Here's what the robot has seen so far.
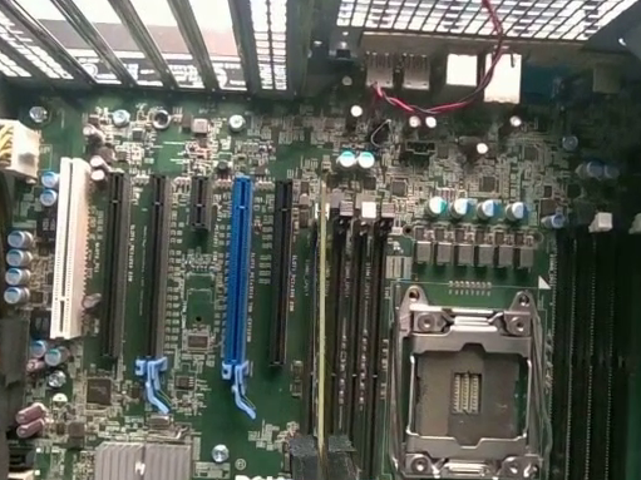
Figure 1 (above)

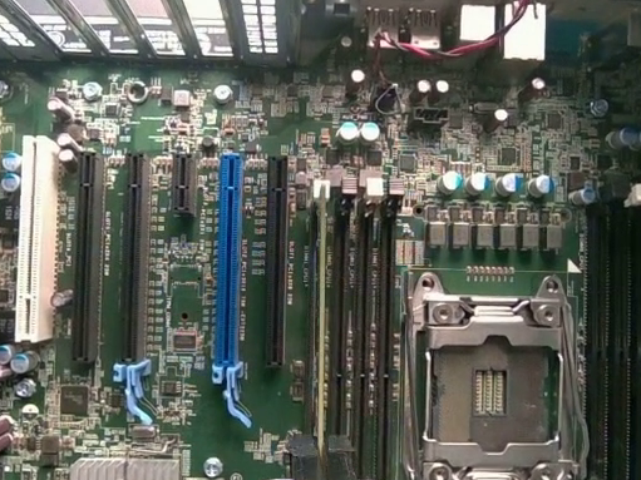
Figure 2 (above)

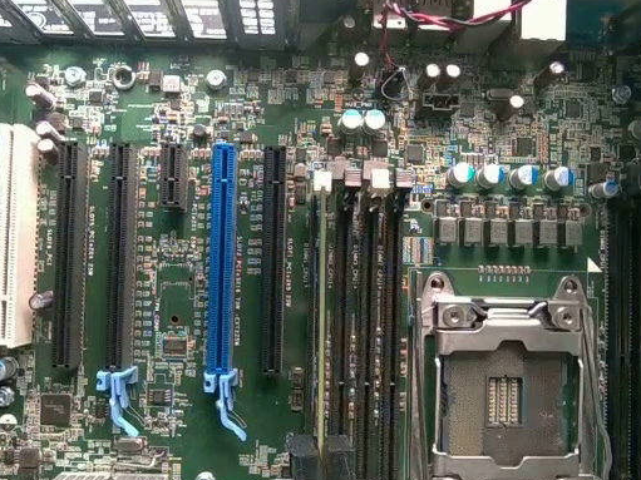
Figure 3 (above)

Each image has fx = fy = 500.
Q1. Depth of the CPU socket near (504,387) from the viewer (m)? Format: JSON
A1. {"answer_m": 0.202}

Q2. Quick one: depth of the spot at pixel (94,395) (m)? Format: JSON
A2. {"answer_m": 0.194}

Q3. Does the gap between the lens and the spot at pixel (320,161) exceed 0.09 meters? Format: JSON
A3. {"answer": true}

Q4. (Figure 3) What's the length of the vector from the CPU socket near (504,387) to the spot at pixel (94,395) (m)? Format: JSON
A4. {"answer_m": 0.168}

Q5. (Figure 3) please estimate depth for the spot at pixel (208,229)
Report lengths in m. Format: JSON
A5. {"answer_m": 0.202}

